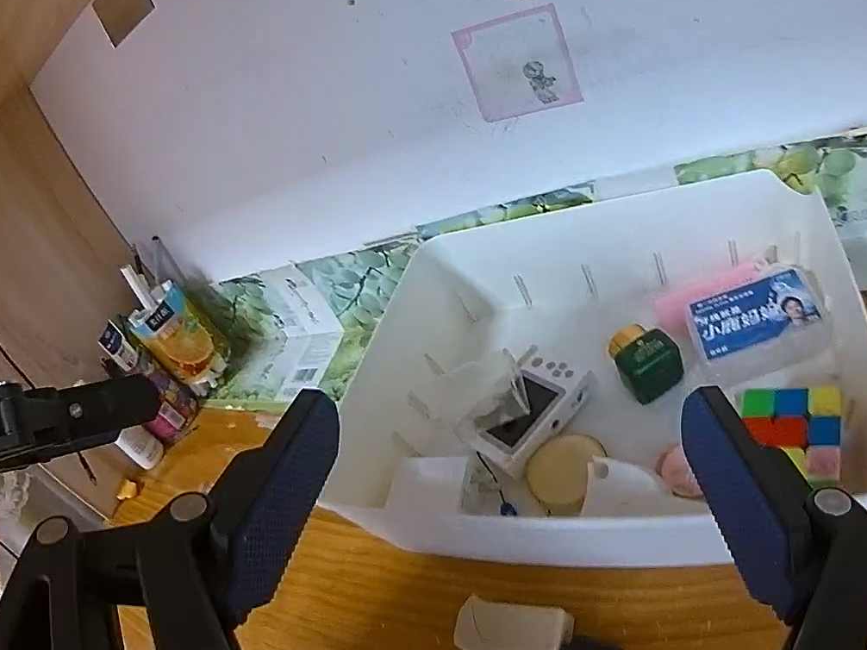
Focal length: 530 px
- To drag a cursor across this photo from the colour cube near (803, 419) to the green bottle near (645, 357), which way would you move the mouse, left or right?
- left
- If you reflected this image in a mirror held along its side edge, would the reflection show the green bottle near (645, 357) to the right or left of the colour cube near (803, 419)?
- right
